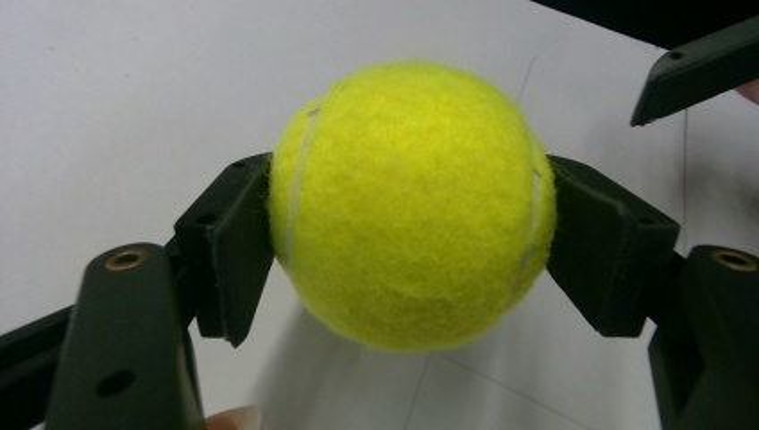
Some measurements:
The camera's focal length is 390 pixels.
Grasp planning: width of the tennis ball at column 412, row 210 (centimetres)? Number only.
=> 5.2
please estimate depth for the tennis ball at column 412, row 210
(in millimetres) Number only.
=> 58
